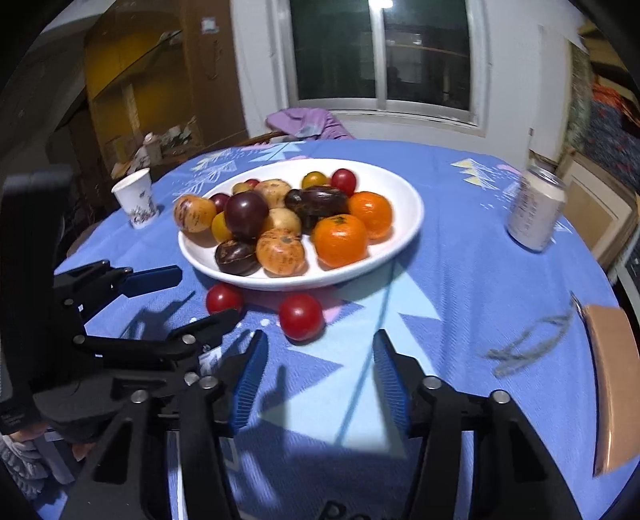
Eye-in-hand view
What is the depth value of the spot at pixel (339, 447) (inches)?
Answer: I'd say 4.3in.
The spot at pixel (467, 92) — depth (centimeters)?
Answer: Maybe 89.7cm.
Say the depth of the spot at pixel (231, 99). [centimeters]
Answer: About 107.7cm.
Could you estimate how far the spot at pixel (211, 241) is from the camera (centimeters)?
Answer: That's 24.0cm.
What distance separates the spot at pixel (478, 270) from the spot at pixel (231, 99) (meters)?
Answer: Close to 1.472m.
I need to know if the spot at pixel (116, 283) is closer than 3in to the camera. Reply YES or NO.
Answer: NO
